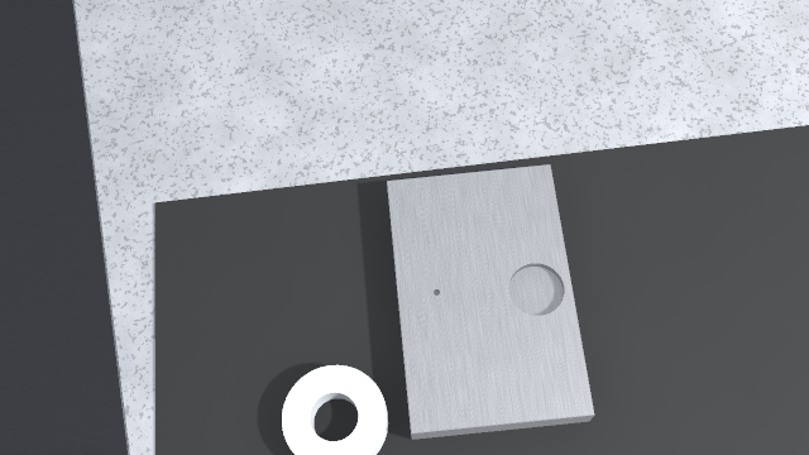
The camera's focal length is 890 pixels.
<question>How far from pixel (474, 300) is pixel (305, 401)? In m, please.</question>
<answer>0.13</answer>
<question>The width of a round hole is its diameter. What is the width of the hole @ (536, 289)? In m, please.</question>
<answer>0.04</answer>
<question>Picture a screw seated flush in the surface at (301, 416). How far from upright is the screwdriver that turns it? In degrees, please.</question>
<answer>0</answer>
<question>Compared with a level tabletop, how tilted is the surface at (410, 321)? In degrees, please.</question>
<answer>0</answer>
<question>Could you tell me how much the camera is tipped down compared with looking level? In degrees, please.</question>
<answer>67</answer>
